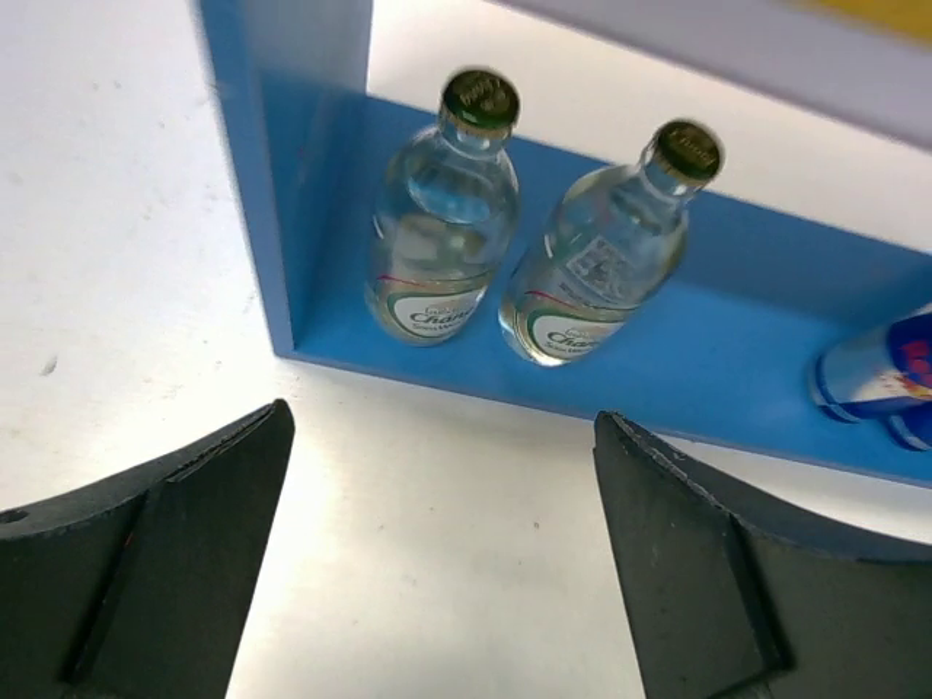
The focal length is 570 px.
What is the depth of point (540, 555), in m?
0.322
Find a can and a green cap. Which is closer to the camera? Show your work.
Can: at (875, 374), depth ≈ 33.9 cm
Green cap: at (481, 101), depth ≈ 19.9 cm
Compare the depths: 19.9 < 33.9
Answer: green cap
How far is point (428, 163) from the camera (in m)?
0.219
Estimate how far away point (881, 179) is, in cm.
51.1
